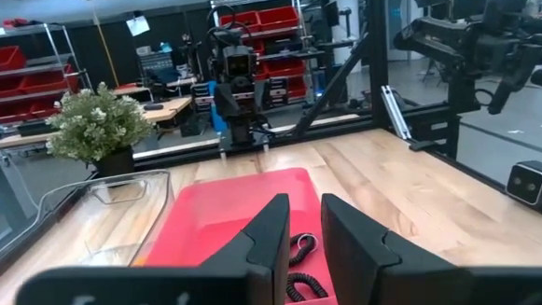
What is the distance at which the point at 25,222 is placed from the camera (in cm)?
282.4

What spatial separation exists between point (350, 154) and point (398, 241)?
610 millimetres

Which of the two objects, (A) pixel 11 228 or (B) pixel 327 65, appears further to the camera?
(B) pixel 327 65

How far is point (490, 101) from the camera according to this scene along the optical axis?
761 mm

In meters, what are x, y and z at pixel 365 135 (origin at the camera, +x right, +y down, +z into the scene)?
(0.239, -0.042, 0.759)

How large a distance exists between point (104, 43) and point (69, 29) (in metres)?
0.475

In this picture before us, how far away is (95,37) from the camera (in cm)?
415.7

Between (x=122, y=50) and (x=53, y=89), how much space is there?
99.0 cm

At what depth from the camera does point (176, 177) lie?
0.706 m

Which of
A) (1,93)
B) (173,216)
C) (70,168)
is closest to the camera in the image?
(173,216)

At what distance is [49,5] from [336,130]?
481.5 centimetres

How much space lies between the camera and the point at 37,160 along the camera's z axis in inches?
143.46

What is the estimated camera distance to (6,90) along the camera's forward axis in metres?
3.870

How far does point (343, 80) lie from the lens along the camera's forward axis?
0.775 meters

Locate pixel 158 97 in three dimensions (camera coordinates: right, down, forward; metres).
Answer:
(-1.266, -0.617, 3.424)

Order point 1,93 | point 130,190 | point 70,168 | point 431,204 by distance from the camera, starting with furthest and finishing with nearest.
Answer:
point 1,93 → point 70,168 → point 130,190 → point 431,204

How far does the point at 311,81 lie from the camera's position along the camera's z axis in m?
4.579

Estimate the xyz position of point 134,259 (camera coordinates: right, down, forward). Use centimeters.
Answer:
(-19.1, 15.0, 42.3)

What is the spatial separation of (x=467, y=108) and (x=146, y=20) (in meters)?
4.364

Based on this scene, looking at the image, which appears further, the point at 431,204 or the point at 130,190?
the point at 130,190

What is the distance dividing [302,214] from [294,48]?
4358mm

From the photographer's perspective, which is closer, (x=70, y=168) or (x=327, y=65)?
(x=70, y=168)

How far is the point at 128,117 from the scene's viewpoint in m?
0.667
